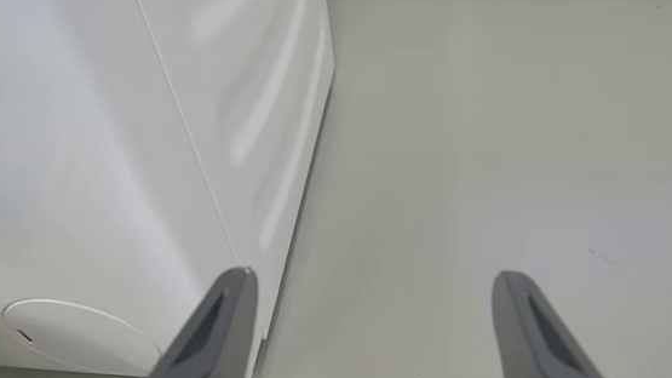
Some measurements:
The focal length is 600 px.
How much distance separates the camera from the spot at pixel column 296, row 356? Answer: Approximately 46 cm
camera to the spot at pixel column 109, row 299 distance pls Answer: Approximately 36 cm
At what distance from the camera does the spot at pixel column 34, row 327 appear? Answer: Approximately 39 cm
